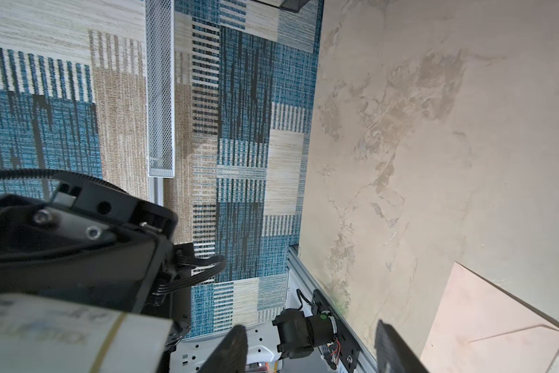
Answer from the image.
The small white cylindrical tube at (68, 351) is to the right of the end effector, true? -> No
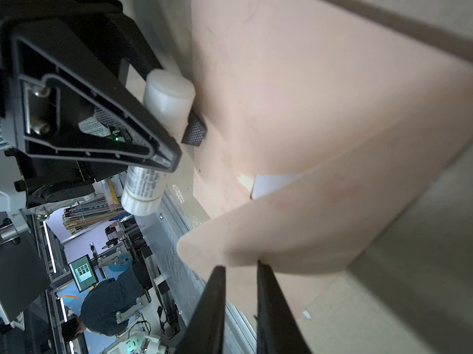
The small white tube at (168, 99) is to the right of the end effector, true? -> No
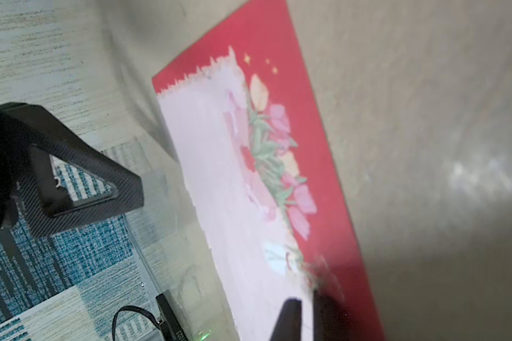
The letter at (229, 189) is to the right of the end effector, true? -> No
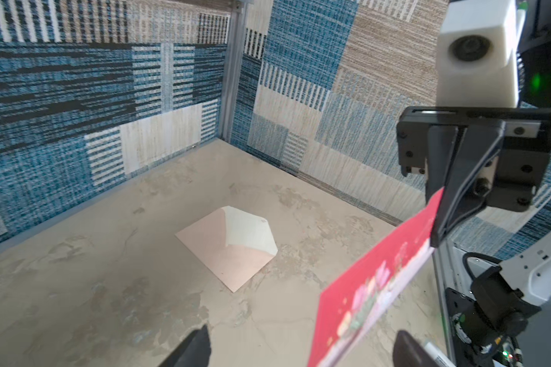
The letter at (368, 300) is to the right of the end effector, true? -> Yes
